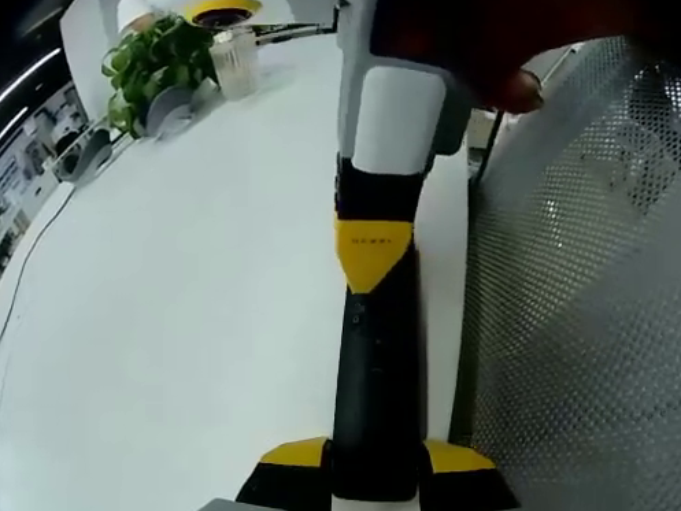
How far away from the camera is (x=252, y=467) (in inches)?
4.36

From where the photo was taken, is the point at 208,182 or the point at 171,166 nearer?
the point at 208,182

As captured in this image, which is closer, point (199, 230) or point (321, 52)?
point (199, 230)

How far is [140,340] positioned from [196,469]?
4.07 inches

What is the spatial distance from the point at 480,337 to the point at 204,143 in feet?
1.304

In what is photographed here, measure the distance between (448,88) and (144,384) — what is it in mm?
218

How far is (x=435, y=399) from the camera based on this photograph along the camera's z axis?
118mm

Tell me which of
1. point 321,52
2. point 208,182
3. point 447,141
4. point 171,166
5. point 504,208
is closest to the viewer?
point 447,141

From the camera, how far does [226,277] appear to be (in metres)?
0.190

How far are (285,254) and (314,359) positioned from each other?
0.254 ft

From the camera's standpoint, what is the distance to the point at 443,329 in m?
0.140

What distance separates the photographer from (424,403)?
0.118 metres

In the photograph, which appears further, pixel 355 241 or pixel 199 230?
pixel 199 230

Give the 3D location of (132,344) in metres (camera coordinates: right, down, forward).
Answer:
(-0.159, 0.058, 0.168)

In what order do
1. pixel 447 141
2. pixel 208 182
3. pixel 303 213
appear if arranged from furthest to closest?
1. pixel 208 182
2. pixel 303 213
3. pixel 447 141

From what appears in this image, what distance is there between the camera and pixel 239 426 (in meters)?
0.126

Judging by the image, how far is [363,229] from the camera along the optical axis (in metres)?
0.095

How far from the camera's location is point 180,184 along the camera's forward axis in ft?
0.954

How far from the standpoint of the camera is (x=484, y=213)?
179mm

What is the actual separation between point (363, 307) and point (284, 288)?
0.212ft

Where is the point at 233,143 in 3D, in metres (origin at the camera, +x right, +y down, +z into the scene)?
(-0.136, -0.143, 0.328)

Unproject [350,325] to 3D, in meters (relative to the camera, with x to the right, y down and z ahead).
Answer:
(0.004, 0.032, 0.128)

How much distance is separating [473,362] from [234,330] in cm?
13.8
